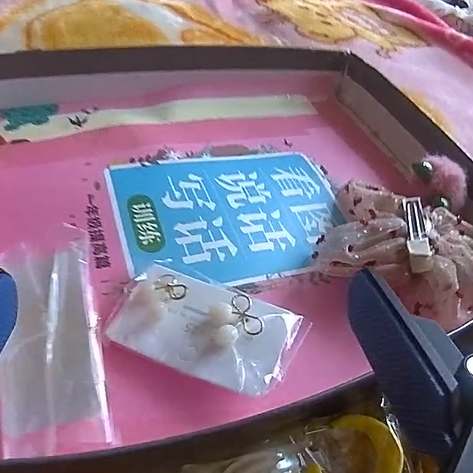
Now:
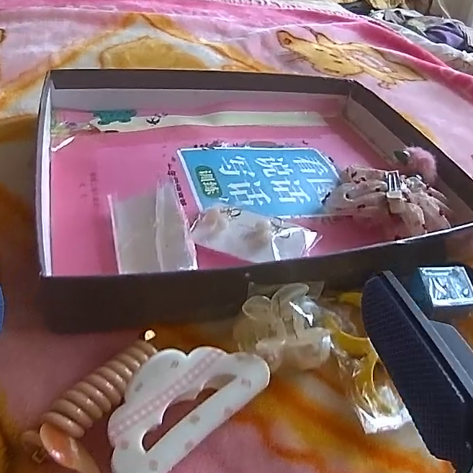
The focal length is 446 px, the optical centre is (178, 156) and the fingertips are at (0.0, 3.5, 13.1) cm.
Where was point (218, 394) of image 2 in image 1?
out of view
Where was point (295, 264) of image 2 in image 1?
[266, 418]
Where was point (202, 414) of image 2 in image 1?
out of view
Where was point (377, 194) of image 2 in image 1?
[393, 242]
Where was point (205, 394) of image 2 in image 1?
out of view
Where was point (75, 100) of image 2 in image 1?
out of view
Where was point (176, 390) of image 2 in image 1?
out of view
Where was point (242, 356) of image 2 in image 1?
out of view
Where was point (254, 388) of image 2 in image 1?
out of view
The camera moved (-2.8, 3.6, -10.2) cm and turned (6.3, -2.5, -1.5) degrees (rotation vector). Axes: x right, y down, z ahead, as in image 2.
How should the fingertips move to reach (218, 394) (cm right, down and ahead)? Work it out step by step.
In image 1: out of view, so can't triangulate
Depth by eye ≈ 15.5 cm
Right of the camera ≈ 1.5 cm
Down from the camera ≈ 9.3 cm
From the fingertips = (right, down, depth) − fingertips = (1.5, 9.3, 15.5) − (0.0, 3.5, 13.1) = (1.5, 5.8, 2.4) cm
Would closing now pinch that exact spot? no
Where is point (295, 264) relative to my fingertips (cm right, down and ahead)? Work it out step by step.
In image 1: (266, 418)
Lens distortion: too large to triangulate
Depth by eye ≈ 20.0 cm
Right of the camera ≈ 5.5 cm
Down from the camera ≈ 5.1 cm
From the fingertips = (right, down, depth) − fingertips = (5.5, 5.1, 20.0) − (0.0, 3.5, 13.1) = (5.5, 1.6, 6.9) cm
Would closing now pinch that exact spot? no
